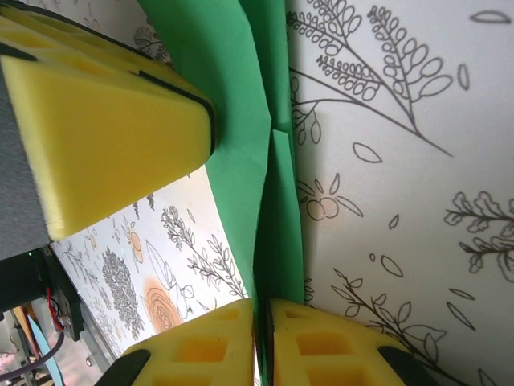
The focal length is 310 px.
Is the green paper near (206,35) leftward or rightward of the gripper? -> left
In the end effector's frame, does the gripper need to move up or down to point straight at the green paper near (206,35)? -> up
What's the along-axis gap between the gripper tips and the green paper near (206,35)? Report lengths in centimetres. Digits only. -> 1.7
